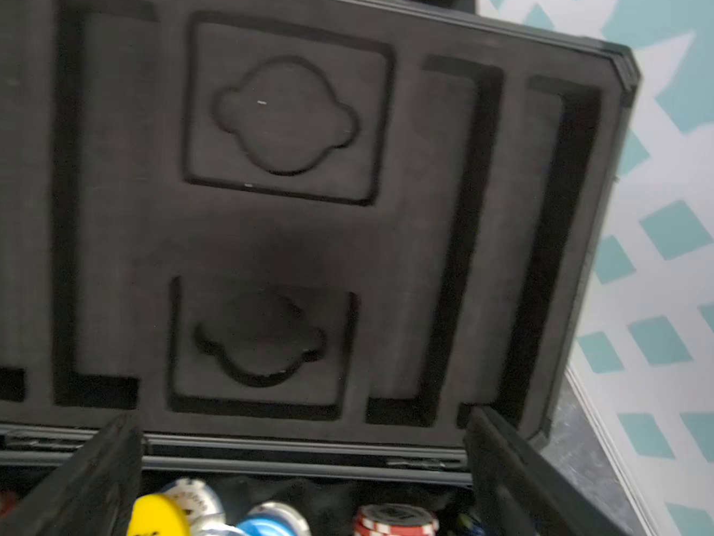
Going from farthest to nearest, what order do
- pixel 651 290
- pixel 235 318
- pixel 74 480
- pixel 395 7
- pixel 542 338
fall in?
1. pixel 651 290
2. pixel 542 338
3. pixel 235 318
4. pixel 395 7
5. pixel 74 480

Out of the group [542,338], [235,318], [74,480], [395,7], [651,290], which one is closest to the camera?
[74,480]

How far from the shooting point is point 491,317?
0.763 ft

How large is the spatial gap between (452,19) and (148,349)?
0.665 ft

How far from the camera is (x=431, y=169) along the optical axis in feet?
0.651

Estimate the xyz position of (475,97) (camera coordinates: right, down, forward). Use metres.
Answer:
(0.060, -0.084, 0.195)

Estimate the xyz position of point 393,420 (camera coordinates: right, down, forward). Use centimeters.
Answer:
(1.8, 7.7, 21.3)

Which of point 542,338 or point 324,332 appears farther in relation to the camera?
point 542,338

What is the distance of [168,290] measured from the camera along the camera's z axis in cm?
16.3

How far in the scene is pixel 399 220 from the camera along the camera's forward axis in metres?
0.199

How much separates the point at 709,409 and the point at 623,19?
9.96 inches

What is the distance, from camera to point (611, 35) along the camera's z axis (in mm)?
278

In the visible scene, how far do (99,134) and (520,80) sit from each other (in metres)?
0.203

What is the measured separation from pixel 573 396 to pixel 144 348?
31.1cm

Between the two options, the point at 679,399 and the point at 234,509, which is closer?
the point at 234,509

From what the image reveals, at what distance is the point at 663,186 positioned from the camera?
0.908 ft

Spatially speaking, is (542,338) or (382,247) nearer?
(382,247)

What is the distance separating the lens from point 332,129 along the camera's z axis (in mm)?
176

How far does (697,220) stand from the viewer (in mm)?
266

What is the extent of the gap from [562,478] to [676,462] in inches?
12.72

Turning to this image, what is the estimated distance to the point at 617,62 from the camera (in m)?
0.191

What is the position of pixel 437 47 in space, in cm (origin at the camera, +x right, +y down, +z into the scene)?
(3.6, -9.4, 16.6)
